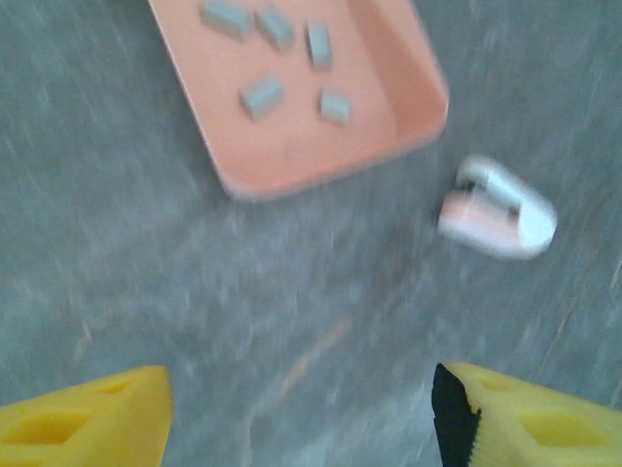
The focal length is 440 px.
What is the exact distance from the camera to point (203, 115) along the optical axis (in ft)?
0.770

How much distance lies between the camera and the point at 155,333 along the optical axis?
0.218 meters

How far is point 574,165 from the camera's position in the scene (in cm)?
31.3

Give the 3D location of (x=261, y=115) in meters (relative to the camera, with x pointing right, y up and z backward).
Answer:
(-0.028, 0.067, -0.245)

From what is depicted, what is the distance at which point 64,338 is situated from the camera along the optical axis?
0.205 metres

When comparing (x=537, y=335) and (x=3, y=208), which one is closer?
(x=3, y=208)

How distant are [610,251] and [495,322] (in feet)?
0.364

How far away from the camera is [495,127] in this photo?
29.5cm

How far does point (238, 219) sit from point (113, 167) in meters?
0.070

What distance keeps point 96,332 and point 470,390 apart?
18.9 cm

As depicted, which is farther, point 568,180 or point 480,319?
point 568,180

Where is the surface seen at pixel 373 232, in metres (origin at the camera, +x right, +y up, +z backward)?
(0.037, 0.000, -0.260)

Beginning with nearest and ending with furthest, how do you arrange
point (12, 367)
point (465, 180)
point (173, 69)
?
point (12, 367), point (173, 69), point (465, 180)

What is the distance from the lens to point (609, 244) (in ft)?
1.030

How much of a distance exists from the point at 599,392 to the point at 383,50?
0.264 m

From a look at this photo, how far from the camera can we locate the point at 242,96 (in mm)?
238

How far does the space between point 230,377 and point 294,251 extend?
0.246 feet

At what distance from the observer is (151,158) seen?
22.6cm

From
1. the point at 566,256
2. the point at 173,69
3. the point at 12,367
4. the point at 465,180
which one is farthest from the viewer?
the point at 566,256

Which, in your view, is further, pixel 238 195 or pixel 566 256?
pixel 566 256

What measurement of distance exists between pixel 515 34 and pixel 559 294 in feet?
0.605

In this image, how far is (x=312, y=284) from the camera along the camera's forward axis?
0.805 ft

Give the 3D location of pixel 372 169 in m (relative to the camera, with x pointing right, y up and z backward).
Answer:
(0.037, 0.039, -0.264)
